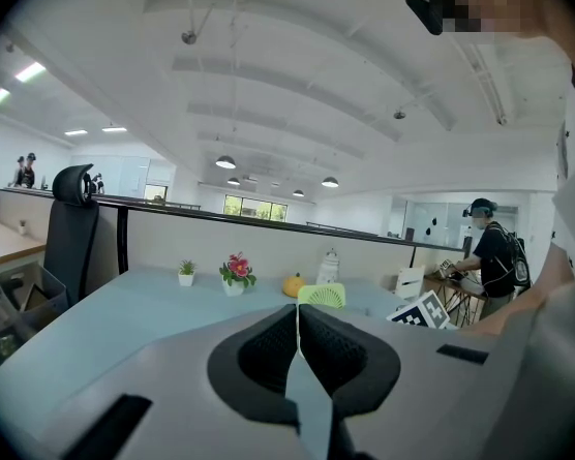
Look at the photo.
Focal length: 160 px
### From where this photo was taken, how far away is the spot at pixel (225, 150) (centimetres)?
From the lens, the spot at pixel (225, 150) is about 481 cm away.

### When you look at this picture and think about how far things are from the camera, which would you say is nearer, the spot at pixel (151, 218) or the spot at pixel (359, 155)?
In the comparison between the spot at pixel (151, 218) and the spot at pixel (359, 155), the closer to the camera is the spot at pixel (151, 218).

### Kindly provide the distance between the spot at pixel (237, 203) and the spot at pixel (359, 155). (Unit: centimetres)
From the spot at pixel (237, 203) to the spot at pixel (359, 155) it is 465 cm.

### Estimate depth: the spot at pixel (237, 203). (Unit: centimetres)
Seen from the camera, the spot at pixel (237, 203) lies at a depth of 588 cm.

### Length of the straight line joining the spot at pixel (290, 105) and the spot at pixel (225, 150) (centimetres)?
The distance of the spot at pixel (290, 105) from the spot at pixel (225, 150) is about 281 cm.

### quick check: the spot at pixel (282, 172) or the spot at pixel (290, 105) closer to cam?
In the comparison between the spot at pixel (282, 172) and the spot at pixel (290, 105), the closer to the camera is the spot at pixel (290, 105).

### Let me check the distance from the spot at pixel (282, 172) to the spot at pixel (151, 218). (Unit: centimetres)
The Euclidean distance from the spot at pixel (282, 172) to the spot at pixel (151, 218) measures 593 cm.

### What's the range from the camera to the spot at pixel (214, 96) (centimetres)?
From where the picture was taken, the spot at pixel (214, 96) is about 271 cm away.

